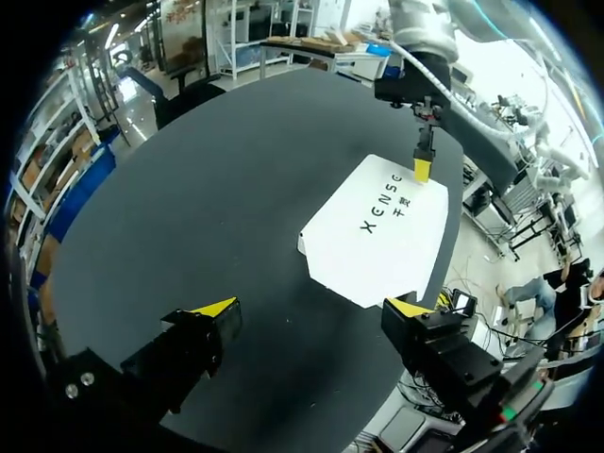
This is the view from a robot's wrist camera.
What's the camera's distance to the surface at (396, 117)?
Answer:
About 48.2 centimetres.
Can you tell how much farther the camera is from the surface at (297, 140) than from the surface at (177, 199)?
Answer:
About 8.9 centimetres.
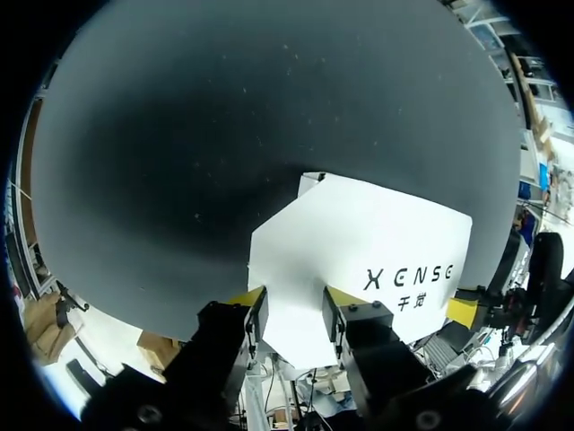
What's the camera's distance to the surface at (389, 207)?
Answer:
About 12.2 centimetres.
